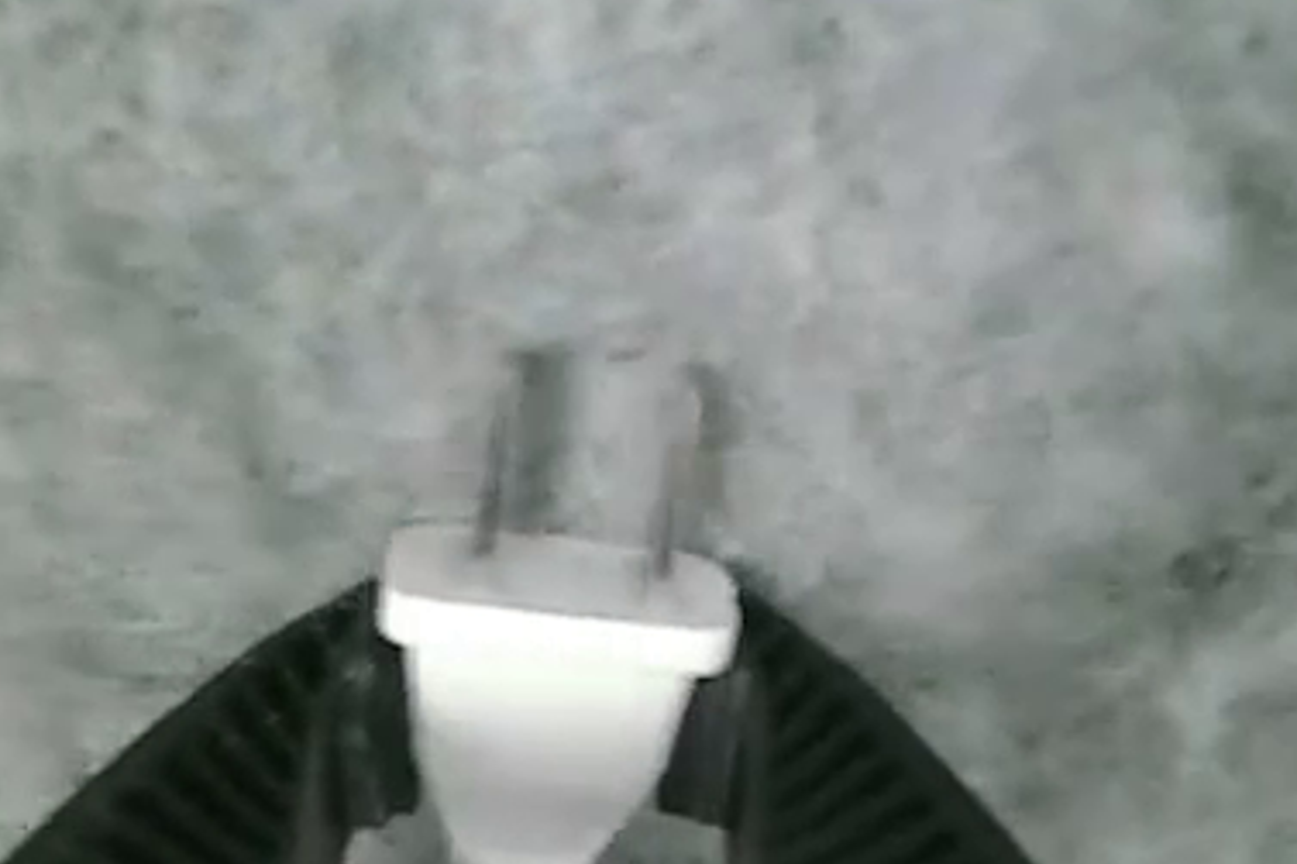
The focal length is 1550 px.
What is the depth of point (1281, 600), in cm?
12.0
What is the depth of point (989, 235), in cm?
10.6
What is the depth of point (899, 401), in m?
0.112
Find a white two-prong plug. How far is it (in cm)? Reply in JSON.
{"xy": [559, 655], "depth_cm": 10.8}
